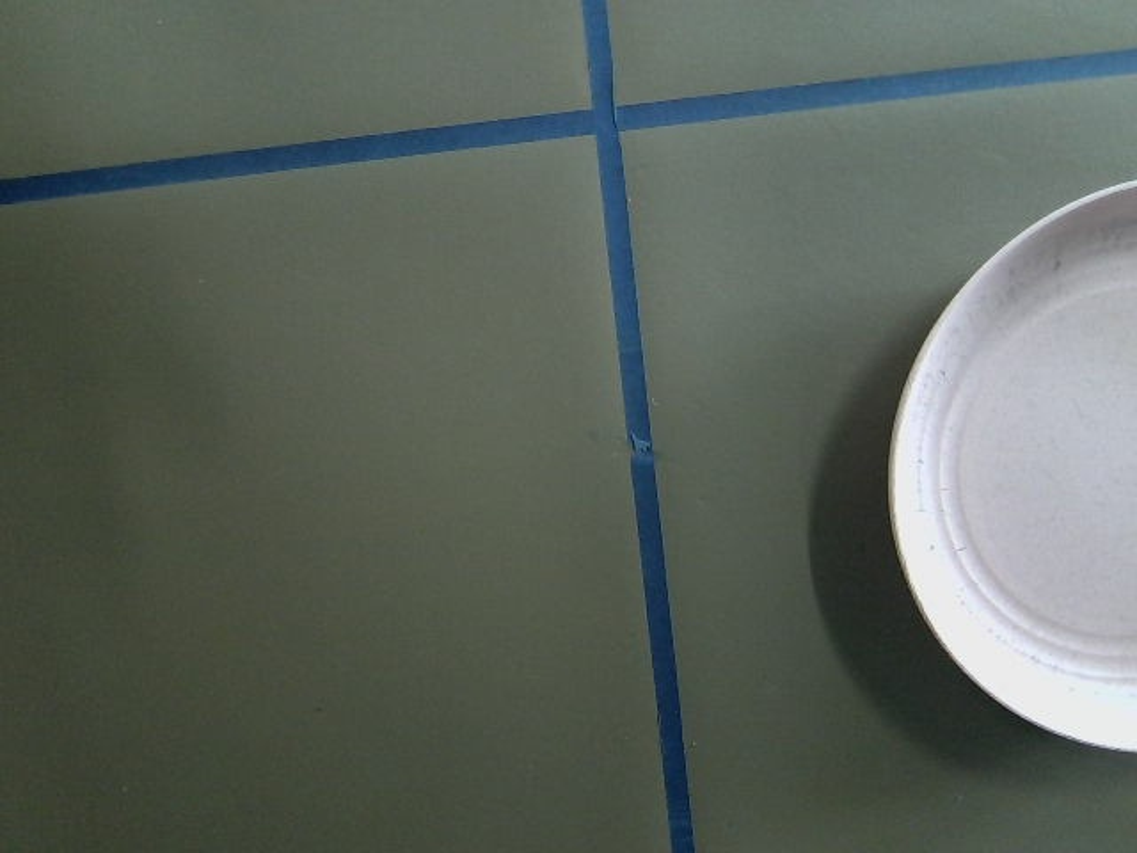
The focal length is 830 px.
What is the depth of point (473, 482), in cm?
35.2
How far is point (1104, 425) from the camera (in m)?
0.346
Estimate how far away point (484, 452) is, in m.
0.351
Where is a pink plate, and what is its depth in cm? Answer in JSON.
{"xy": [1047, 516], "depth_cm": 35.0}
